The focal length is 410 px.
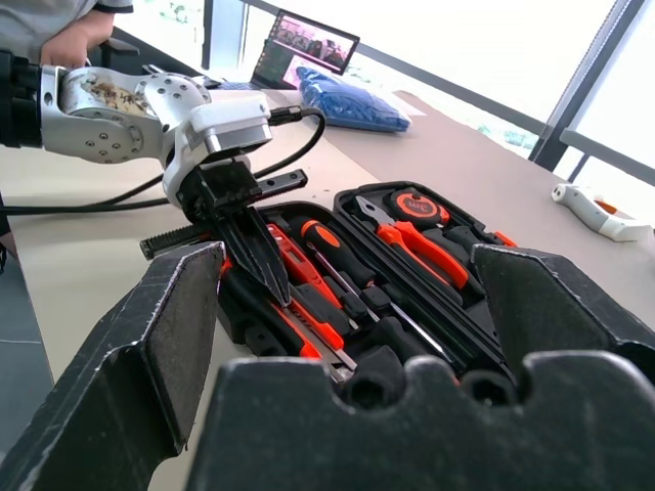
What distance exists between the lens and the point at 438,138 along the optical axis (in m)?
0.759

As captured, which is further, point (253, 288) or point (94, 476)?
point (253, 288)

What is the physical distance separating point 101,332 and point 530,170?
32.42 inches

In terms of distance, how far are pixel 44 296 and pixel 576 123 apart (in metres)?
0.918

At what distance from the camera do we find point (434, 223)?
0.413 meters

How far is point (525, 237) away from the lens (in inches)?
19.92

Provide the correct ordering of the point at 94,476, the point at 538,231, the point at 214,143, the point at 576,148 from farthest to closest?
1. the point at 576,148
2. the point at 538,231
3. the point at 214,143
4. the point at 94,476

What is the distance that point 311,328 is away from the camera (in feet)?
0.892

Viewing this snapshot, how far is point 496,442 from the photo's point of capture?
0.043 metres

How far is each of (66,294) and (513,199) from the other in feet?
1.873

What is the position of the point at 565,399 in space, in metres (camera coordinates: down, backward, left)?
(0.018, -0.047, -0.029)

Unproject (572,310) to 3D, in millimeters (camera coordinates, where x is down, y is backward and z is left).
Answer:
(11, -65, -41)

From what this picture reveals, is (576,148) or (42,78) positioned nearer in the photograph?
(42,78)

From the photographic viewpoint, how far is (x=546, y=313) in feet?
0.235

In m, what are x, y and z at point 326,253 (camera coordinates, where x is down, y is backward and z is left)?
(0.008, -0.340, -0.004)

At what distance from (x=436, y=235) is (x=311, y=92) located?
0.357 m

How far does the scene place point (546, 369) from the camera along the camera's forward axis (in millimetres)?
52

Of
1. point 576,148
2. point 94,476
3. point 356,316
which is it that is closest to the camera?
point 94,476

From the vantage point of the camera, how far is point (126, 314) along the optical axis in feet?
0.207

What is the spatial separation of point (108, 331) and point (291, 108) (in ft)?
0.800

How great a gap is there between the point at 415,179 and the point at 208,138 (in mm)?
389

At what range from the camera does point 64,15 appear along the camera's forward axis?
77.4cm

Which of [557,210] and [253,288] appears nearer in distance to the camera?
[253,288]
